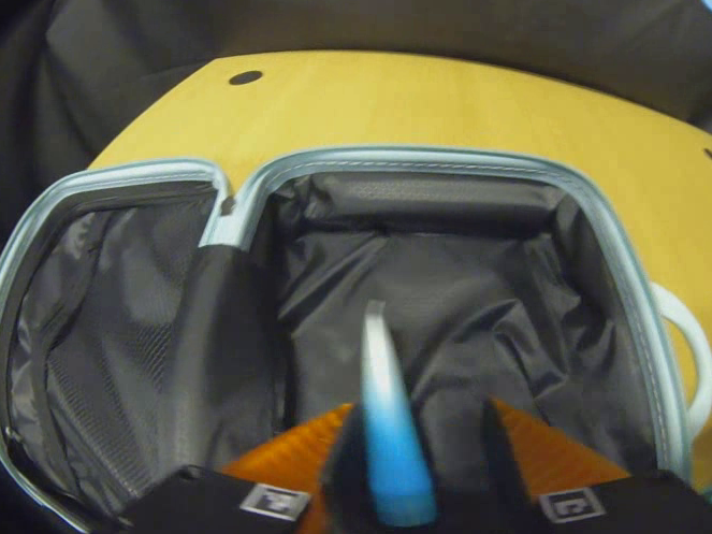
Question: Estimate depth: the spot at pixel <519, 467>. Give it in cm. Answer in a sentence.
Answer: The spot at pixel <519, 467> has a depth from the camera of 7.6cm.

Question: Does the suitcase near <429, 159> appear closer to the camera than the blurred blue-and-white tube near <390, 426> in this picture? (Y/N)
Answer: N.

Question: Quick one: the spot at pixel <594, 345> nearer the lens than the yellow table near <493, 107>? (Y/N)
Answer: Y.

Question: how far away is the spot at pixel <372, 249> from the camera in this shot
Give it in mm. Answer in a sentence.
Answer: The spot at pixel <372, 249> appears at a camera distance of 222mm.

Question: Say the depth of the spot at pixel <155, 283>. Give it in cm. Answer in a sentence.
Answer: The estimated depth of the spot at pixel <155, 283> from the camera is 21.3cm.

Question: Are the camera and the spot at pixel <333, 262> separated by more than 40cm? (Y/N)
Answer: N.

